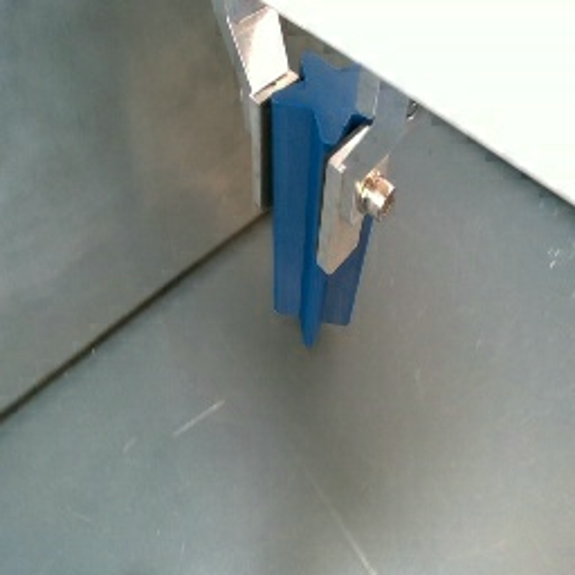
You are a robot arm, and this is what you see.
Would you say the spot at (304, 259) sits under 20 cm away from the camera? Answer in JSON.
Answer: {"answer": true}
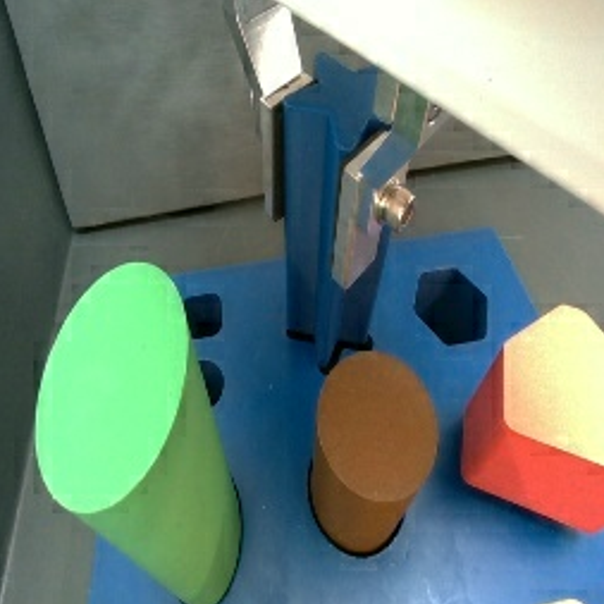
Would you say the spot at (89, 519) sits under 15 cm away from the camera? Answer in JSON.
Answer: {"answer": true}
